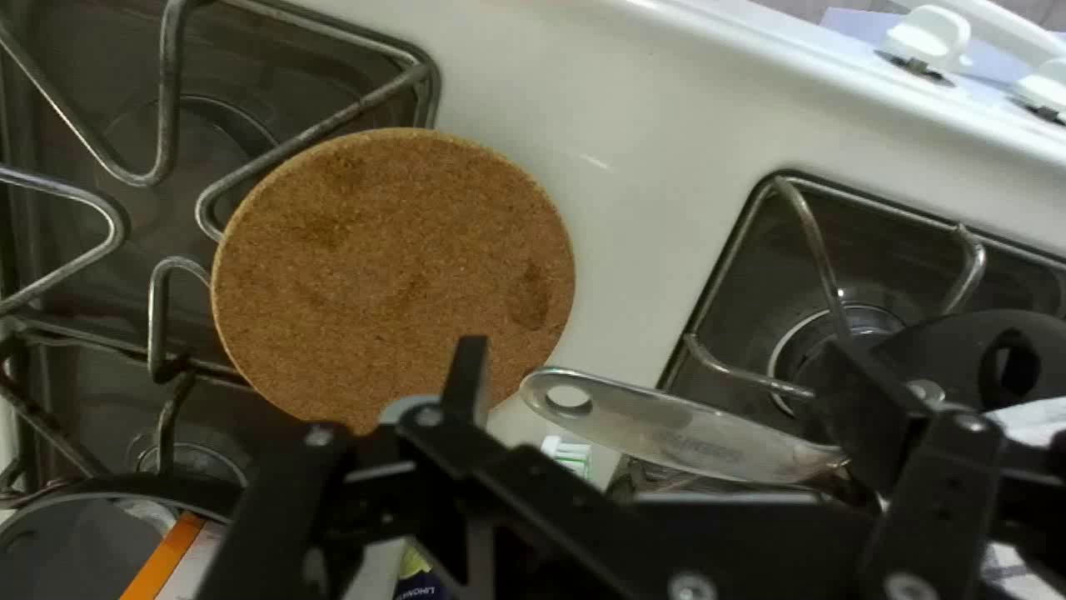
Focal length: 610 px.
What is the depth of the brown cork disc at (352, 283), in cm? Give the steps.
Physical size ≈ 17.9 cm
Opposite edges: (212, 314), (568, 237)
Size in the image = sqrt((568 - 212)^2 + (314 - 237)^2) = 364 px
Distance from the camera = focal length * physical size / size in the image = 610 * 17.9 / 364 = 30.0 cm
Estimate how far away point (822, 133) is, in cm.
30.5
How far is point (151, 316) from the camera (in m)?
0.345
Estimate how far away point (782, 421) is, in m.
0.393
